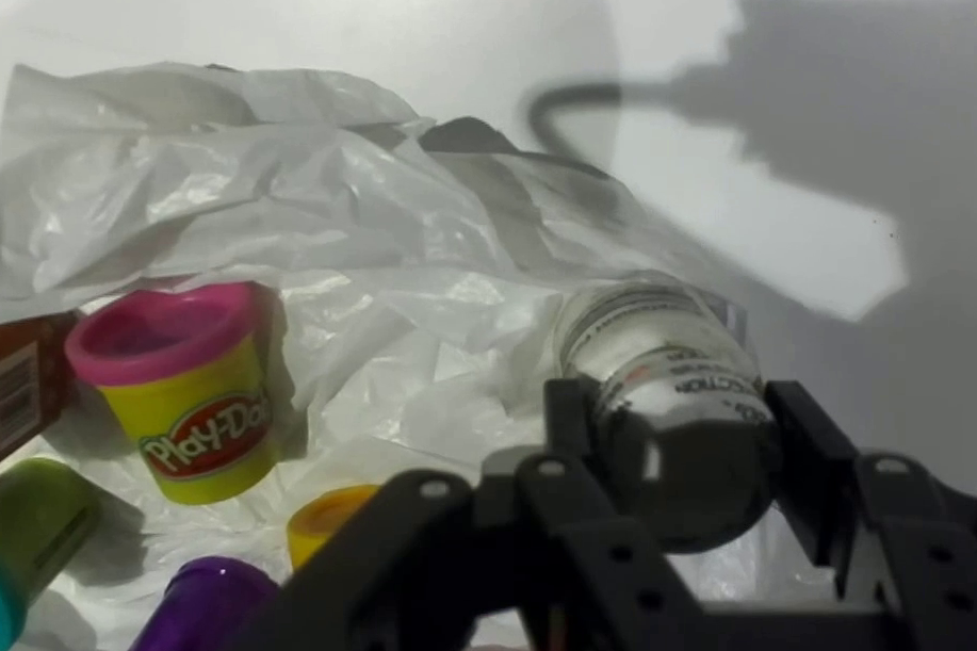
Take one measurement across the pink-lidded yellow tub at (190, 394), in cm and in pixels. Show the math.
Real size ≈ 6.3 cm
Edges: (163, 292), (184, 504)
Apparent size = sqrt((184 - 163)^2 + (504 - 292)^2) = 213 px
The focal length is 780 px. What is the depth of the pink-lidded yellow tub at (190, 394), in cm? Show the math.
Depth = focal length * real size / apparent size = 780 * 6.3 / 213 = 23.1 cm
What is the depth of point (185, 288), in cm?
23.5
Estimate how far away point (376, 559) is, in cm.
10.2
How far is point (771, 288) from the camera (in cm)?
22.8
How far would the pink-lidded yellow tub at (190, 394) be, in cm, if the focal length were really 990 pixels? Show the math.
Depth = focal length * real size / apparent size = 990 * 6.3 / 213 = 29.3 cm
